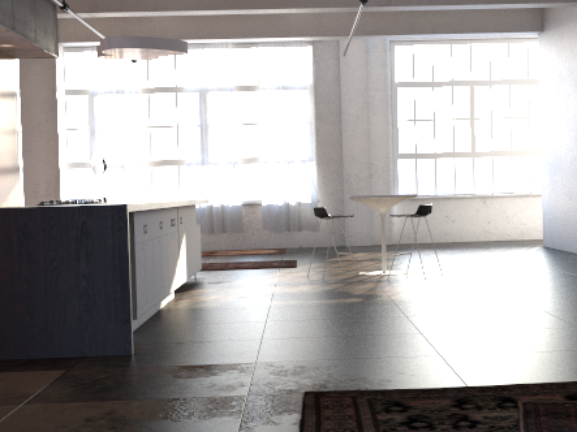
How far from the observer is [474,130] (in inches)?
840

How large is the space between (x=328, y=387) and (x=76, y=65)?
16.3m

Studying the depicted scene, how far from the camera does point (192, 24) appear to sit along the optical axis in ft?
60.1

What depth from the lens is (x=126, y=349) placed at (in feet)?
24.3

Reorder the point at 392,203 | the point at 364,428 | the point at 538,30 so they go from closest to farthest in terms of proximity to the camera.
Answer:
the point at 364,428
the point at 392,203
the point at 538,30

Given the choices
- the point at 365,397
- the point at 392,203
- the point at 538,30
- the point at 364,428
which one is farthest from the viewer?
the point at 538,30

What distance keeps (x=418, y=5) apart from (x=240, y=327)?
26.0ft

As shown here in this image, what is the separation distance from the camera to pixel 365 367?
6495mm

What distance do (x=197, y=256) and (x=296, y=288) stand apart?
1.91m

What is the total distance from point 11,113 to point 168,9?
9.47 feet

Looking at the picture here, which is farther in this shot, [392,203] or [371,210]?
[371,210]

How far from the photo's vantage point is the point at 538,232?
69.7 ft

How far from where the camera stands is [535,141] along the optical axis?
2135 centimetres

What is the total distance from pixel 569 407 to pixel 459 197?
53.9 feet

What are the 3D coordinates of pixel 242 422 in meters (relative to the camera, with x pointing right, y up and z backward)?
(-0.20, -0.91, -5.08)

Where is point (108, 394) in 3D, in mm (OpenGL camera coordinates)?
(-910, -912, -5936)

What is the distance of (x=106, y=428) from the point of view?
16.6 feet

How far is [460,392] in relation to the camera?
5525 mm

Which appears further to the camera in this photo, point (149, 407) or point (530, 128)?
point (530, 128)

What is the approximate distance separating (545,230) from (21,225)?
1261 cm

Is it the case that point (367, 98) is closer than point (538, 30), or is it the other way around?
point (538, 30)

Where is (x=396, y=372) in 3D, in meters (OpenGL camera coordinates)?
(0.59, -0.86, -6.27)

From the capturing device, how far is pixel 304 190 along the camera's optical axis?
21.0m
